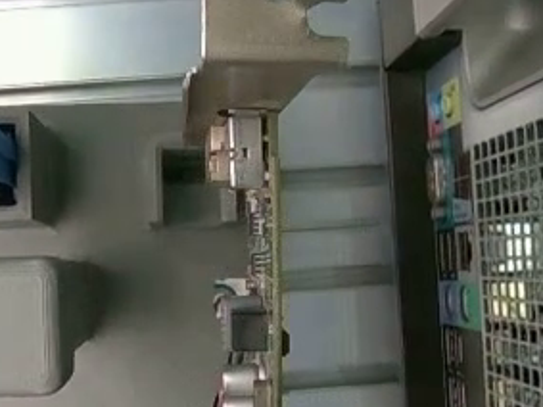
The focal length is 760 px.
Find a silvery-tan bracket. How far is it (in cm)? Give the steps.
Pixel: (263, 52)
Endpoints: (202, 54), (345, 63)
Size in the image = √((345 − 202)² + (63 − 54)²) = 143 px
Actual size ≈ 2.4 cm
Depth = focal length × actual size / size in the image = 760 × 2.4 / 143 = 12.8 cm
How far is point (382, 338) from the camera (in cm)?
30.3
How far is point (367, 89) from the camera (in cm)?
30.1
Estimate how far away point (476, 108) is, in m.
0.243
